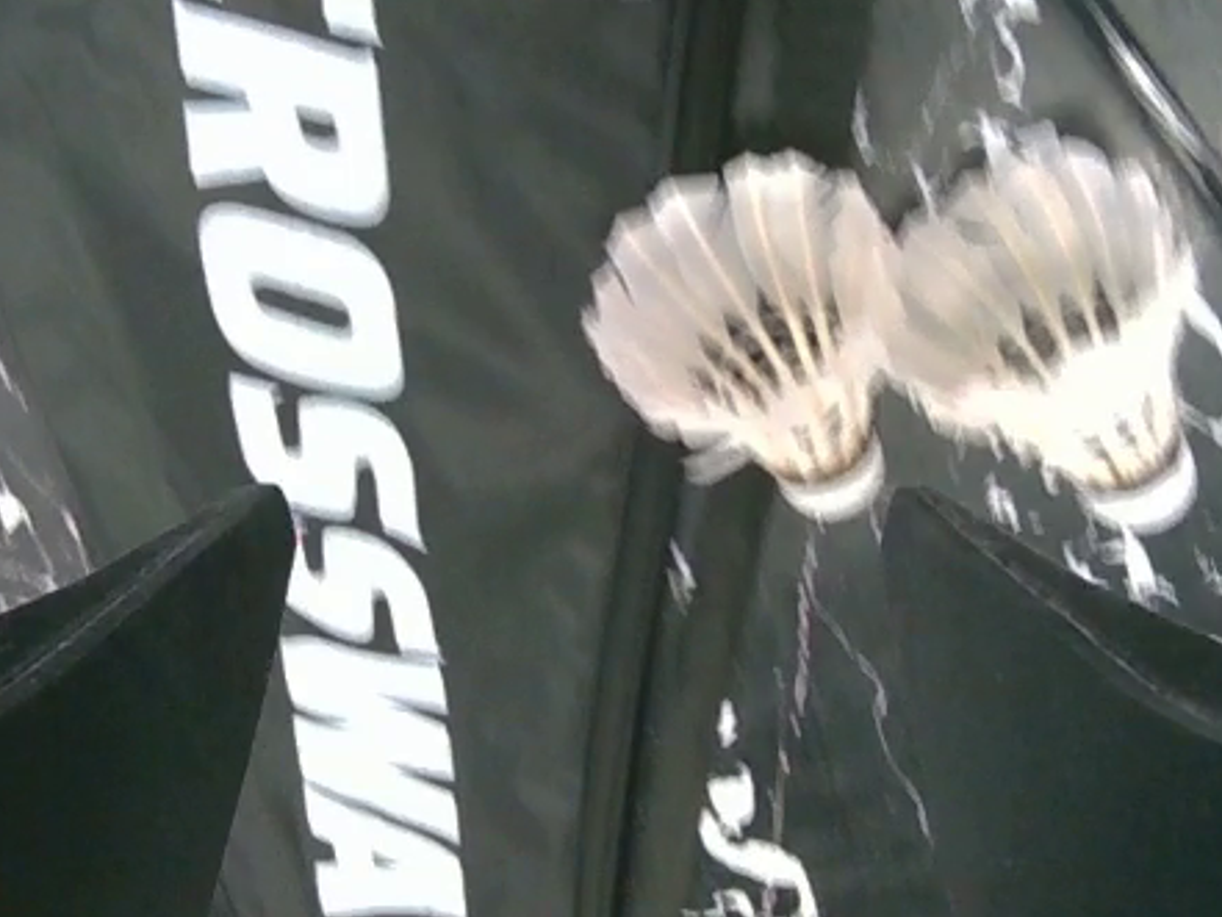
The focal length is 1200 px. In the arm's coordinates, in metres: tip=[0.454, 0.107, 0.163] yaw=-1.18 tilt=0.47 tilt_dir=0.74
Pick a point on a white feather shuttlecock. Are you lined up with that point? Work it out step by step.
White feather shuttlecock: at (1048, 278)
Going straight down, the gripper lands at: (685, 239)
Error right in the image ≈ 0.077 m
Error up in the image ≈ -0.011 m
Image right, in the arm's axes = (cos(yaw), sin(yaw)) = (cos(-1.18), sin(-1.18)) = (0.381, -0.925)
Image up, in the arm's axes = (-sin(yaw), cos(yaw)) = (0.925, 0.381)
Move = error right × image right + error up × image up = 0.077 × (0.381, -0.925) + (-0.011) × (0.925, 0.381) = (0.019, -0.075) m
New position = tip + move = (0.454, 0.107) + (0.019, -0.075) = (0.473, 0.032) m
Distance to move = √(0.019² + (-0.075)²) = 0.077 m
Lined up (within 0.02 m)? 0.077 ≥ 0.02, so no
